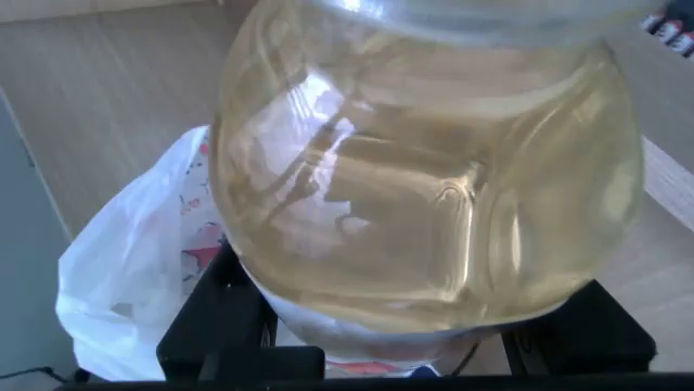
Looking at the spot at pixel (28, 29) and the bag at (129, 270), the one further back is the spot at pixel (28, 29).
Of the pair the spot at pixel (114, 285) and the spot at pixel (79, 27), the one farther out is the spot at pixel (79, 27).
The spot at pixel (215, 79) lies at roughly 523mm from the camera.
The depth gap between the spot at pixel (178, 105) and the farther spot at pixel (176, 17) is 96mm.
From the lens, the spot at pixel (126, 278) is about 265mm away.
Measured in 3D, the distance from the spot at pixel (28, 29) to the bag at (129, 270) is 444mm.
